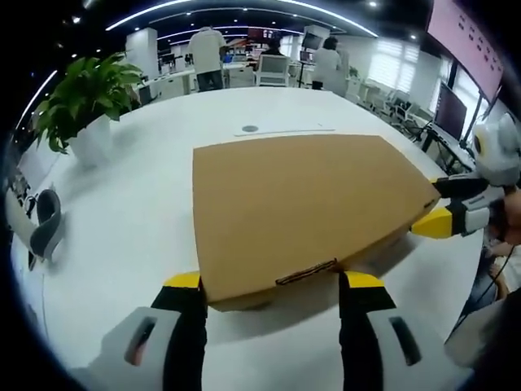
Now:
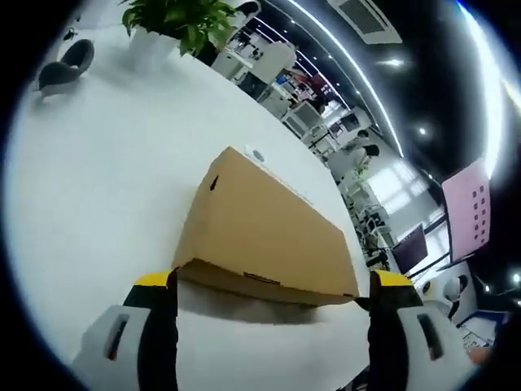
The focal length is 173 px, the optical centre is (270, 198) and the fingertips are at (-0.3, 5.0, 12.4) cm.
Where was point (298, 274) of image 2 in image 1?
[358, 223]
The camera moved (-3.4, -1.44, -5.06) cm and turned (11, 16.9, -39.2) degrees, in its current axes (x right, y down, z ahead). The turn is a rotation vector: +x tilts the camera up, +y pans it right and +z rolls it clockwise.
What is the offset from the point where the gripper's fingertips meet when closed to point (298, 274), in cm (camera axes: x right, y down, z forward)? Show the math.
Same point in image 1: (358, 223)
Lens distortion: small
Without the rotation = (358, 223) rotated by (-11, -16.9, 39.2) degrees = (263, 287)
Shift in x = 263 - 298 = -35 px
Pixels from centre = 263 - 270 = -7 px
Depth = (focal length · move right - pixels from centre · move ahead) / shift = (173 · (-3.4) - (-7) · (-5.06)) / (-35) = (-588.2 - 35.42) / (-35) = -623.62 / (-35) = 17.8 cm
Right of the camera ≈ 3.1 cm
Down from the camera ≈ 8.4 cm
Offset = (right, down, depth) - fingertips = (3.1, 8.4, 17.8) - (-0.3, 5.0, 12.4) = (3.4, 3.4, 5.4) cm
Between the fingers? no
